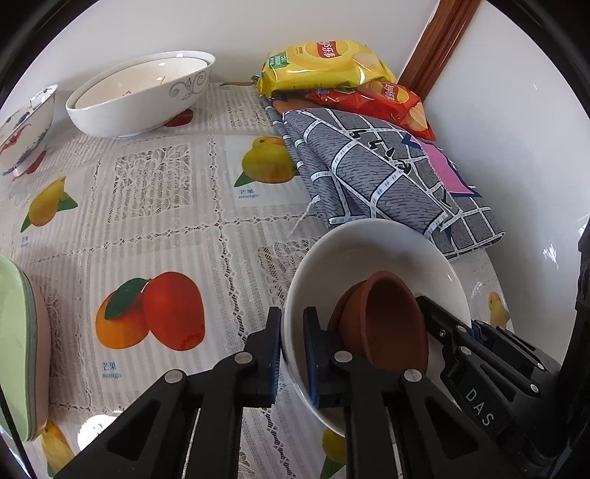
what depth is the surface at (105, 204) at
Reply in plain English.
Maybe 14.5 cm.

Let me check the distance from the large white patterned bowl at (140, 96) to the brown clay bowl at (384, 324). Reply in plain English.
roughly 26.4 cm

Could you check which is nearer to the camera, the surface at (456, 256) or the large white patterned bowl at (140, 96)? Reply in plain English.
I'd say the large white patterned bowl at (140, 96).

